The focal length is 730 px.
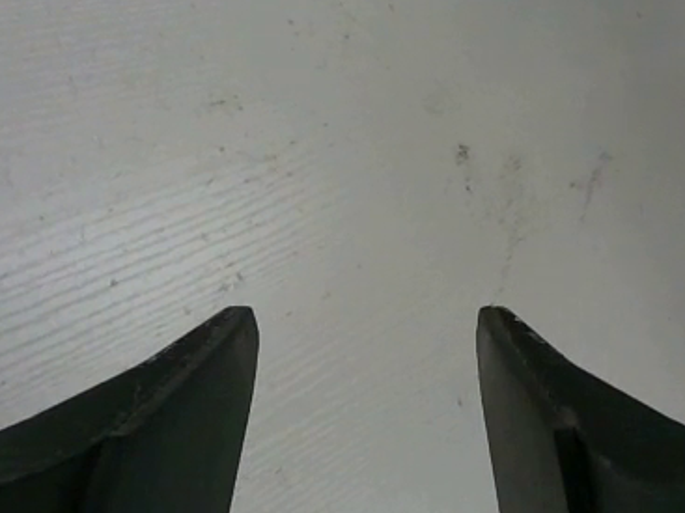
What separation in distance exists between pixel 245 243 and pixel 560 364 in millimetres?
182

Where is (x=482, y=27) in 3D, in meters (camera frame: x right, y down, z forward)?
(0.074, -0.121, 0.376)

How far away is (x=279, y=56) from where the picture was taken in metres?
0.309

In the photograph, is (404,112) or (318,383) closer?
(318,383)

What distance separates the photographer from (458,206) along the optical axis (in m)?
0.328

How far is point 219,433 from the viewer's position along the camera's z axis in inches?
4.91

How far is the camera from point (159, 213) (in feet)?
0.861

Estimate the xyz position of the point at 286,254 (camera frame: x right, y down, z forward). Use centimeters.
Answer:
(-2.1, -0.1, 28.1)

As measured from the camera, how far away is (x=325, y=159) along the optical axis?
0.994ft

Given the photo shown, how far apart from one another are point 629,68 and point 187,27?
0.893 ft

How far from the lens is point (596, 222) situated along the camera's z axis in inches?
14.51

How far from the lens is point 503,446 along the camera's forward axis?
0.120 meters

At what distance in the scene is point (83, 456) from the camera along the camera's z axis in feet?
0.252

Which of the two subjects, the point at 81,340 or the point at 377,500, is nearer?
the point at 81,340

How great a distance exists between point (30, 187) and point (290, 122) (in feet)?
0.341

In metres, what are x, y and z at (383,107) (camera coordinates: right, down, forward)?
(0.019, -0.067, 0.327)

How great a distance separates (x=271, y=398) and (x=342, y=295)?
0.050 metres

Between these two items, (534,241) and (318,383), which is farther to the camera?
(534,241)

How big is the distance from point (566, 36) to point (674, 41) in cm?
10.5

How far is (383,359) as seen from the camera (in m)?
0.286

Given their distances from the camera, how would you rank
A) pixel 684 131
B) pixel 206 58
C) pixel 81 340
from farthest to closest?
1. pixel 684 131
2. pixel 206 58
3. pixel 81 340

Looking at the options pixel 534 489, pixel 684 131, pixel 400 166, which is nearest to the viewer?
pixel 534 489
